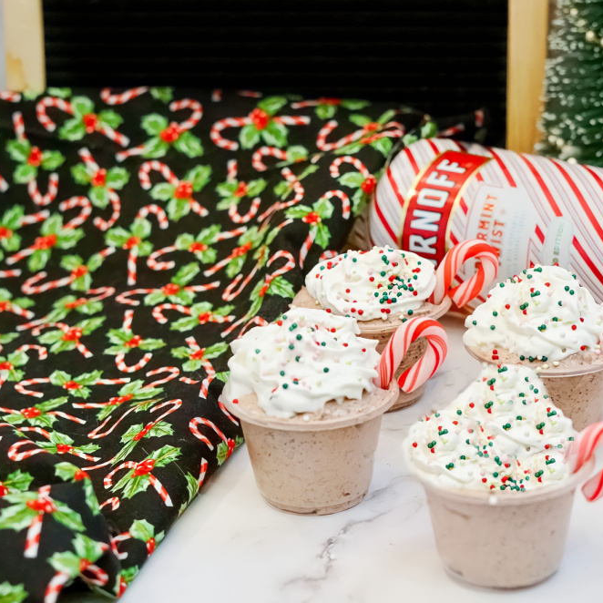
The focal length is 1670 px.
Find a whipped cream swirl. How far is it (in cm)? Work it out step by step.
Location: (495, 434)
Opposite edges: (407, 453), (571, 422)
Span in the image = sqrt((571 - 407)^2 + (453 - 422)^2) = 167 px
Real span: about 6.3 cm
Distance from the camera = focal length * real span / span in the image = 1670 * 6.3 / 167 = 63.0 cm
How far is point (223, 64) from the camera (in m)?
0.941
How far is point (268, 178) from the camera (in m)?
0.878
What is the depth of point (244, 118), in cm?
90.3
